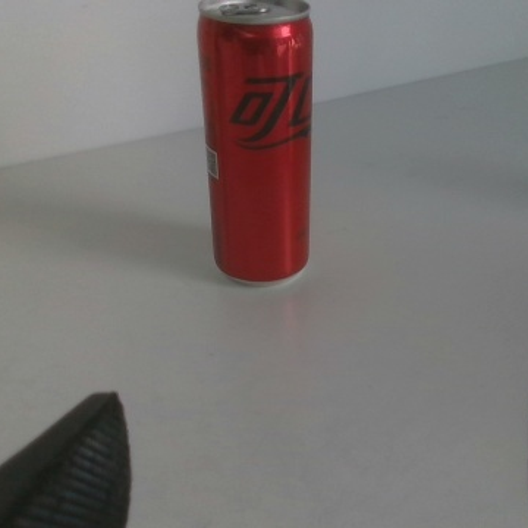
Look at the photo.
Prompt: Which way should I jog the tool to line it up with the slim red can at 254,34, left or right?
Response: left

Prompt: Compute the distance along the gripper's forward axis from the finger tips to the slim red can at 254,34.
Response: 21 centimetres

